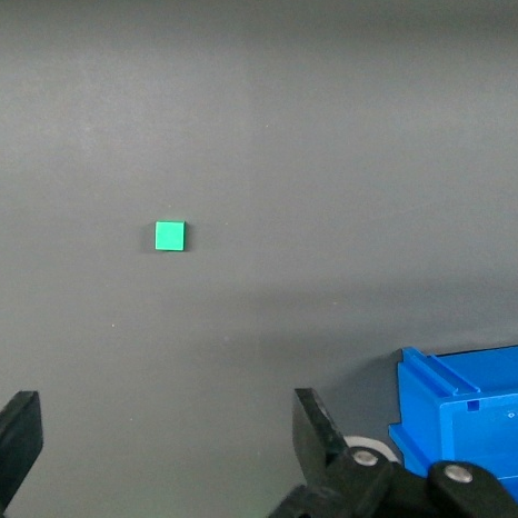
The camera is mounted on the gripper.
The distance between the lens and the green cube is 55.2 cm.
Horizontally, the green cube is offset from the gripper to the left.
